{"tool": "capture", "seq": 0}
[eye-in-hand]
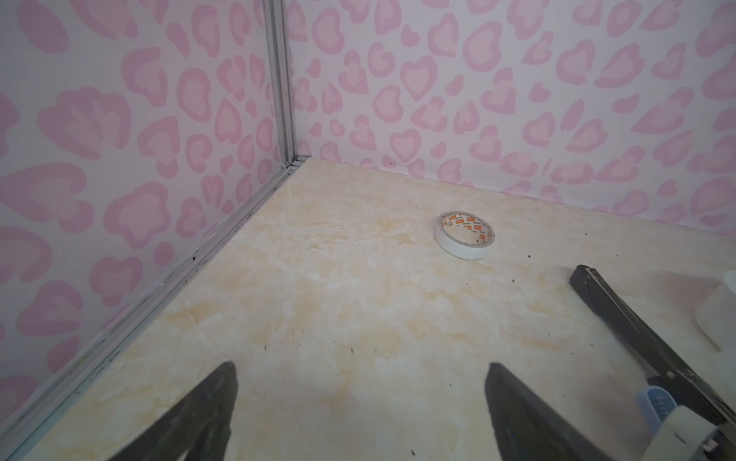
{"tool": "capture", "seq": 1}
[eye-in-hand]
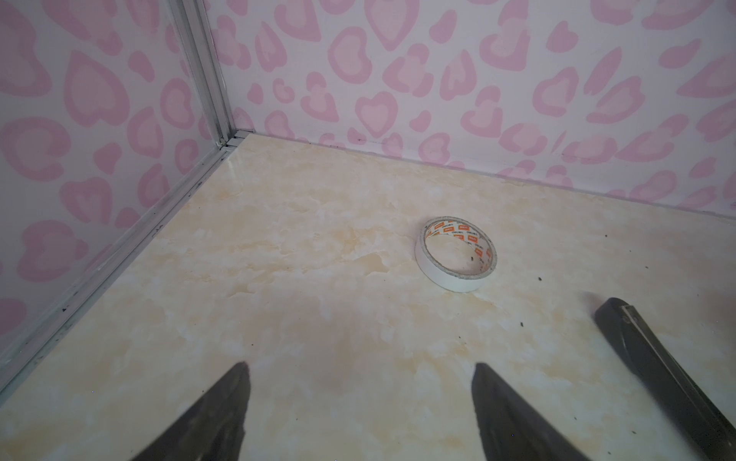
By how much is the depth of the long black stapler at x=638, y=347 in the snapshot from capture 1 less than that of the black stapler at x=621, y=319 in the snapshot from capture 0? 67 millimeters
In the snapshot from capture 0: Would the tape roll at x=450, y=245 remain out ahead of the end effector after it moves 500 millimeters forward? No
